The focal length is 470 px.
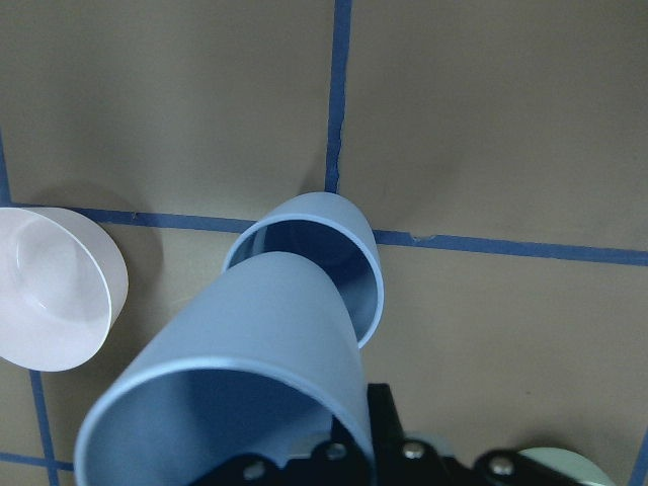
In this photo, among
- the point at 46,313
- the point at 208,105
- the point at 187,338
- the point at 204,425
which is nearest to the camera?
the point at 187,338

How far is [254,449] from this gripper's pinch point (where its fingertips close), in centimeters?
4.9

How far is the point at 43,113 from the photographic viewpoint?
1.035 feet

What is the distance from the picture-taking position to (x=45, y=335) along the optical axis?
361 mm

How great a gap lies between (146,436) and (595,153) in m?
0.279

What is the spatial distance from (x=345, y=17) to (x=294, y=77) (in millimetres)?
45

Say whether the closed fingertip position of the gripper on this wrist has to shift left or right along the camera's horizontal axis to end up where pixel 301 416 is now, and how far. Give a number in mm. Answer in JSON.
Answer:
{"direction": "left", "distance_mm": 22}

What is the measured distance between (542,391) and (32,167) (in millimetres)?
392

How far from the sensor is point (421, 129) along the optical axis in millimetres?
287

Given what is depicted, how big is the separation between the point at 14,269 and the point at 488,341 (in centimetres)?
34.4

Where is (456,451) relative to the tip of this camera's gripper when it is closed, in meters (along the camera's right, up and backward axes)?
(0.087, -0.099, -0.195)

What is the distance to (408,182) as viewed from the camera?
0.976 ft

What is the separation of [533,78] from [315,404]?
0.219m

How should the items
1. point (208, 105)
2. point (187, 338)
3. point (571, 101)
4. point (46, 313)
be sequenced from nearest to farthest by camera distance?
1. point (187, 338)
2. point (571, 101)
3. point (208, 105)
4. point (46, 313)

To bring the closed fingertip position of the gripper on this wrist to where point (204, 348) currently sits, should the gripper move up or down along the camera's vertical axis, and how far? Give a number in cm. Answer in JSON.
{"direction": "up", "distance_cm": 3.1}

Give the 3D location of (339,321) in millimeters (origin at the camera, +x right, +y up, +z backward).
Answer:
(5, -27, -168)

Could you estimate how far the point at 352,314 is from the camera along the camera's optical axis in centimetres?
26.2

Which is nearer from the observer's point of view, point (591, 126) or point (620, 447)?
point (591, 126)

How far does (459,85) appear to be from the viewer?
0.907 ft

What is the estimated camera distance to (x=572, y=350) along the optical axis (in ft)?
1.049

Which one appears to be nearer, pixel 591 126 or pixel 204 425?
pixel 204 425

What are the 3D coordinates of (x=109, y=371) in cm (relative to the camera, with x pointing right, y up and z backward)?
(-17.0, -10.0, -37.1)

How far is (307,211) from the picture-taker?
0.243m

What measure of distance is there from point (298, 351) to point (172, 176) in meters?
0.224

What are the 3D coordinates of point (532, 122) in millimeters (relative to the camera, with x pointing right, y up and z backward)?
(122, 73, -278)

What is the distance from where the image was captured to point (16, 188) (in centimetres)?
33.5

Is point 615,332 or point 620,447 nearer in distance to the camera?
point 615,332
